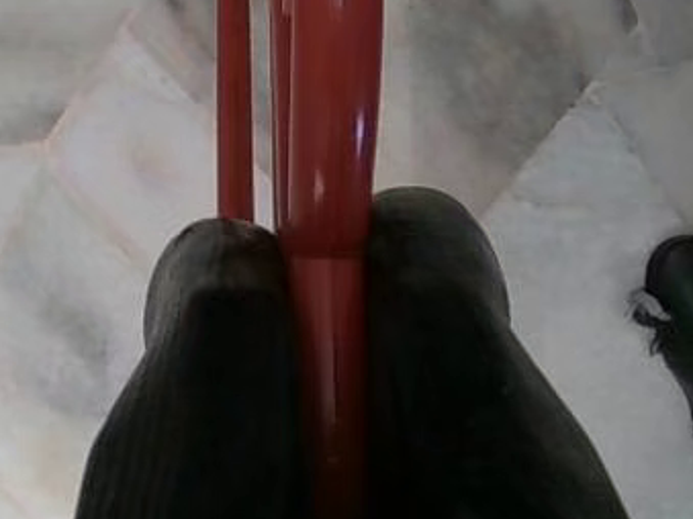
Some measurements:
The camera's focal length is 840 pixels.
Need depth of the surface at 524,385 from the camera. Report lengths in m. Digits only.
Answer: 0.068
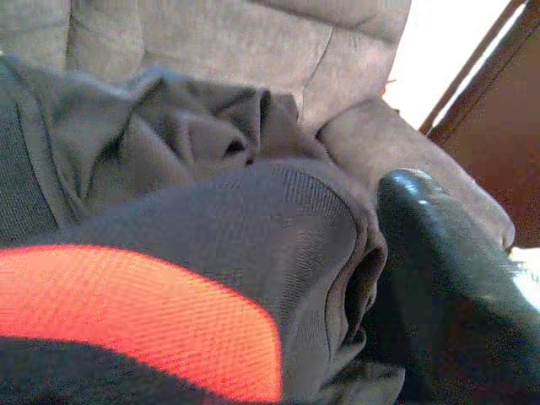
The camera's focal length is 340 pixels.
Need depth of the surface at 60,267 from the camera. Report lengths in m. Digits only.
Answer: 0.064
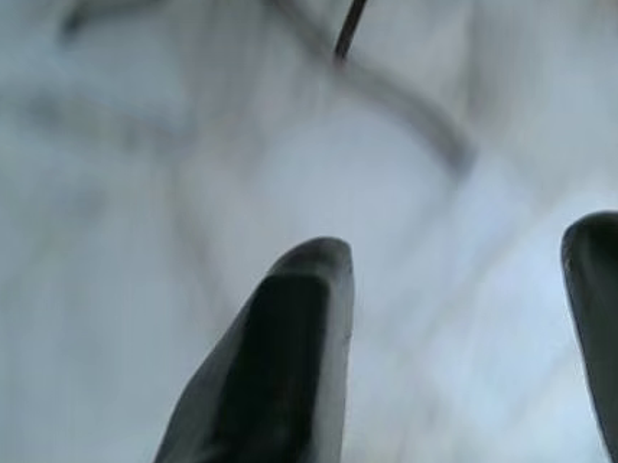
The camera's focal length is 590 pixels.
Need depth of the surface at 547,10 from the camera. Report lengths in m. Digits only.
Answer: 0.852
